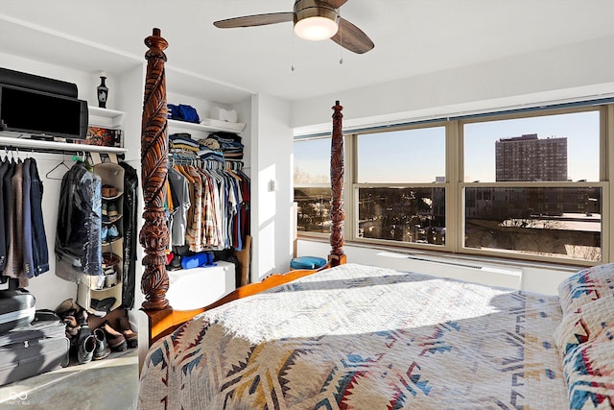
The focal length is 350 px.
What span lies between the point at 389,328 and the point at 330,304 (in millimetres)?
321

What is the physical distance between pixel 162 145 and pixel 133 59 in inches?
67.6

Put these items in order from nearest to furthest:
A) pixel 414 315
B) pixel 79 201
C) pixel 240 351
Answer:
pixel 240 351, pixel 414 315, pixel 79 201

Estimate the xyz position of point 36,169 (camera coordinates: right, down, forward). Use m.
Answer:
(-2.00, -0.26, 2.59)

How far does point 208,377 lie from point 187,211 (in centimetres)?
237

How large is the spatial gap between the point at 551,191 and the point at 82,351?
4.02m

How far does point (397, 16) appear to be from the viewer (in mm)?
2158

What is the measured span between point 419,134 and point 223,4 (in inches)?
99.5

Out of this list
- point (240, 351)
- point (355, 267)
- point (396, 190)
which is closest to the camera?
point (240, 351)

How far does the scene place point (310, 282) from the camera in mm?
1887

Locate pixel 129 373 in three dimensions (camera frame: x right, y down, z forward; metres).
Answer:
(-1.22, 1.16, 2.42)

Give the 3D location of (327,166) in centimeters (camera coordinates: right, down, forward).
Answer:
(27, -50, 456)

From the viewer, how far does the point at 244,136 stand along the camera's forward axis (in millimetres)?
3934

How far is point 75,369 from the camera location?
246 cm

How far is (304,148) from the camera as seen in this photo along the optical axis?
481 cm

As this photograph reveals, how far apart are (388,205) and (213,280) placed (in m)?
2.11

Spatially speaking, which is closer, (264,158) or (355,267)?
(355,267)

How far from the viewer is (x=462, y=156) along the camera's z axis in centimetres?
355

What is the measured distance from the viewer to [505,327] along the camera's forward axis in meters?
1.31

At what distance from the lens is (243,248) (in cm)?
378

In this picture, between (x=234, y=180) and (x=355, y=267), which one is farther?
(x=234, y=180)

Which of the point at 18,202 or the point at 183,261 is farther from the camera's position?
the point at 183,261

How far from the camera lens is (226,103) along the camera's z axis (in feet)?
13.3
